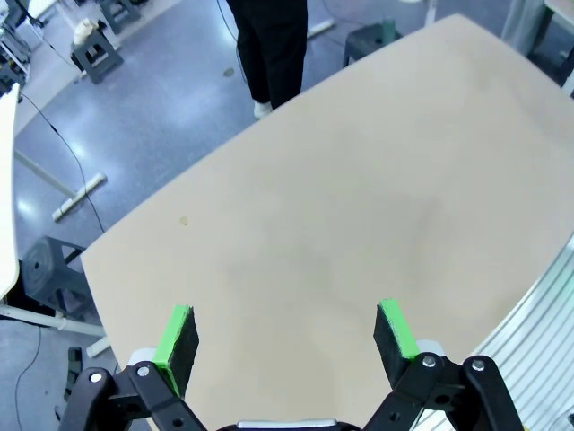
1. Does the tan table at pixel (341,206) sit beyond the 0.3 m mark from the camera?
Yep.
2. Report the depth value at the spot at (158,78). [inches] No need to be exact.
87 in.
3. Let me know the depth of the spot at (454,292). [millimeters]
470 mm.
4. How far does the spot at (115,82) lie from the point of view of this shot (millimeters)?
2336 mm.
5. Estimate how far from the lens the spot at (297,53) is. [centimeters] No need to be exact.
122 cm.
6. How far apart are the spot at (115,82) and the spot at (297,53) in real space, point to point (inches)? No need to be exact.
76 in.
